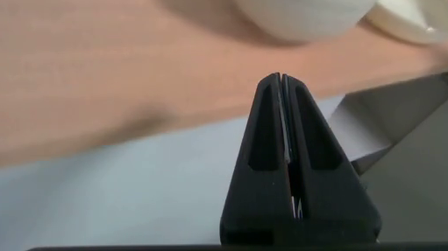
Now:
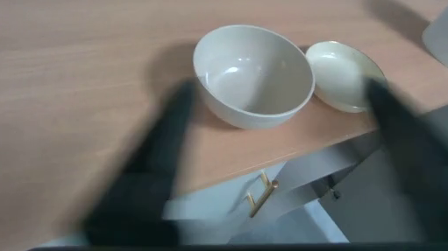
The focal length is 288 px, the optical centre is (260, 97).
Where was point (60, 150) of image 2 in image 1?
[35, 46]
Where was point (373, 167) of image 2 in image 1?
[415, 146]
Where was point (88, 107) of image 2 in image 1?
[81, 6]
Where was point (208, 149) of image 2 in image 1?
[245, 62]
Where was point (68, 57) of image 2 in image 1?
out of view
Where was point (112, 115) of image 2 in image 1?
[113, 17]
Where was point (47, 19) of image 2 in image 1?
out of view
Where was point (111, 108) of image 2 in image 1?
[112, 10]
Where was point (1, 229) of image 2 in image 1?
out of view
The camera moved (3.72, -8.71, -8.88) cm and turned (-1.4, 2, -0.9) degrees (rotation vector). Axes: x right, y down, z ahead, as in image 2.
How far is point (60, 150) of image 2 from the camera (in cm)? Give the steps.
Match in image 1: (35, 46)
Lens distortion: small
With the camera's turn undone = (35, 46) rotated by (1.4, -2, 0.9) degrees = (18, 33)
Disparity in y = 33 - 150 = -117 px
Pixels from centre = 33 - 97 = -64 px
Depth = (focal length * move down - pixels from centre * move ahead) / disparity = (288 * (-8.71) - (-64) * (-8.88)) / (-117) = (-2508.48 - 568.32) / (-117) = -3076.8 / (-117) = 26.3 cm
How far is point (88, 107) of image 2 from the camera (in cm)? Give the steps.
Match in image 1: (81, 6)
Lens distortion: small
With the camera's turn undone = (81, 6) rotated by (1.4, -2, 0.9) degrees = (67, -7)
Disparity in y = -7 - 107 = -114 px
Pixels from centre = -7 - 97 = -104 px
Depth = (focal length * move down - pixels from centre * move ahead) / disparity = (288 * (-8.71) - (-104) * (-8.88)) / (-114) = (-2508.48 - 923.52) / (-114) = -3432 / (-114) = 30.1 cm
